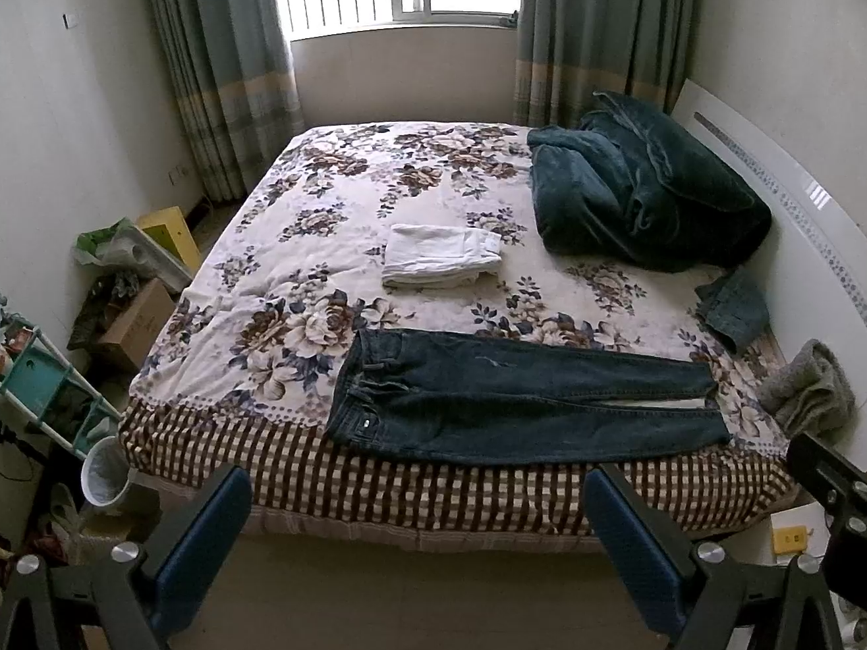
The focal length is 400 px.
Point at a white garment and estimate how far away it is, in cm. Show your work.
Position in the image: (425, 256)
Opposite edges: (385, 254), (501, 259)
Apparent span = sqrt((501 - 385)^2 + (259 - 254)^2) = 116 px
Actual span: about 29.9 cm
Distance from the camera = focal length * actual span / apparent span = 400 * 29.9 / 116 = 103.1 cm
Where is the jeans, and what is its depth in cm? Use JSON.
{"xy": [414, 393], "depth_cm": 79.1}
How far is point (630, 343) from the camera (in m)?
0.89
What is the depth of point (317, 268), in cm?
107.6
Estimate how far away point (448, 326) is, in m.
0.93
